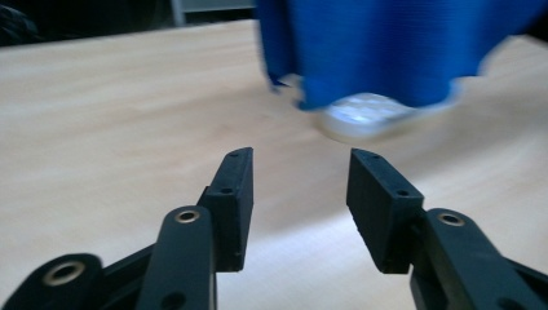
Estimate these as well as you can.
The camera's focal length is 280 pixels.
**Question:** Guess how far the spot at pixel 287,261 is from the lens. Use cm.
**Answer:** 18.1 cm

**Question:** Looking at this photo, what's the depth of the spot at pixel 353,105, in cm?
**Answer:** 27.8 cm

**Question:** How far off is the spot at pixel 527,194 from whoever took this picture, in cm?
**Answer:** 23.5 cm

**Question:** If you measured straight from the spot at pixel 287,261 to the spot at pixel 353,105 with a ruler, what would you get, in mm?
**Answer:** 169 mm

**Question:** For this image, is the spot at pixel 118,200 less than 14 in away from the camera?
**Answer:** Yes

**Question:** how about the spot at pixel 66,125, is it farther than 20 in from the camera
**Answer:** No

